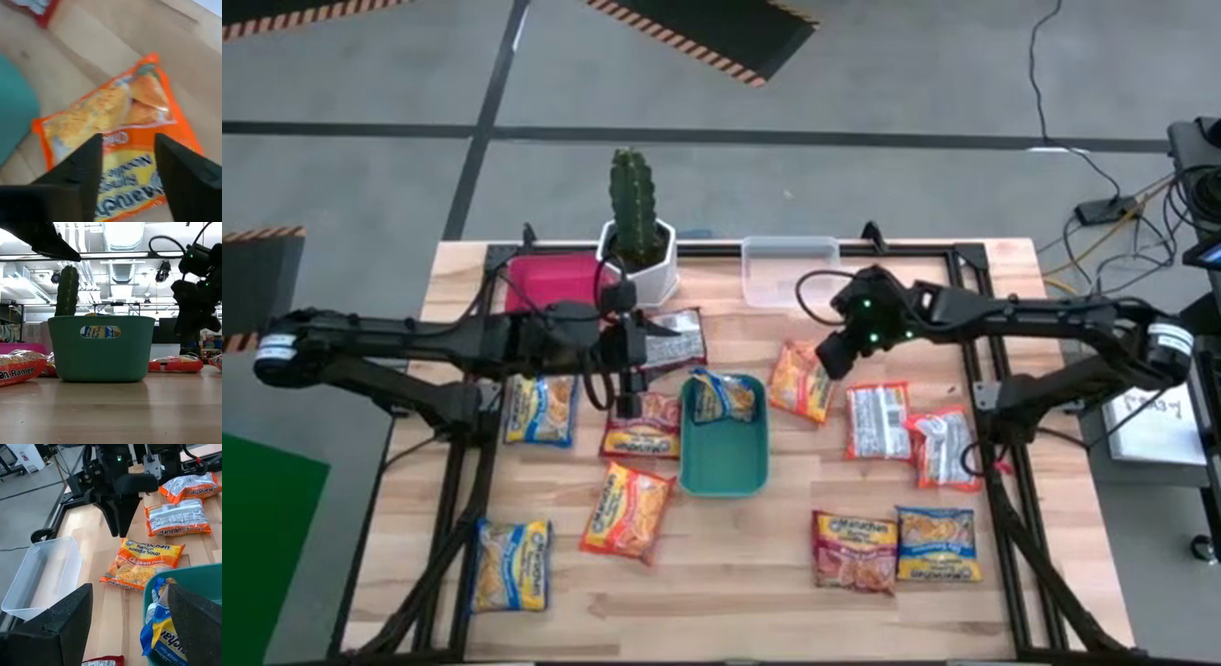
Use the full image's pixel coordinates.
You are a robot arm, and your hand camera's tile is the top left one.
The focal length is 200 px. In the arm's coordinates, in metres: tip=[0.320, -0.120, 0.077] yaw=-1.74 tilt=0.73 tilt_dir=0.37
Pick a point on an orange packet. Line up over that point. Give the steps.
Orange packet: pixel (115, 123)
Where the gripper would land: (162, 150)
Error right in the picture ≈ -0.032 m
Error up in the picture ≈ 0.021 m
Picture right, in the arm's axes = (cos(yaw), sin(yaw)) = (cos(-1.74), sin(-1.74)) = (-0.168, -0.986)
Picture up, in the arm's axes = (-sin(yaw), cos(yaw)) = (0.986, -0.168)
Move = error right × picture right + error up × picture up = -0.032 × (-0.168, -0.986) + 0.021 × (0.986, -0.168) = (0.026, 0.028) m
Target = tip + move = (0.320, -0.120) + (0.026, 0.028) = (0.346, -0.092) m
Length of the move = √(0.026² + 0.028²) = 0.038 m
Lined up already (within 0.02 m)? 0.038 ≥ 0.02, so no
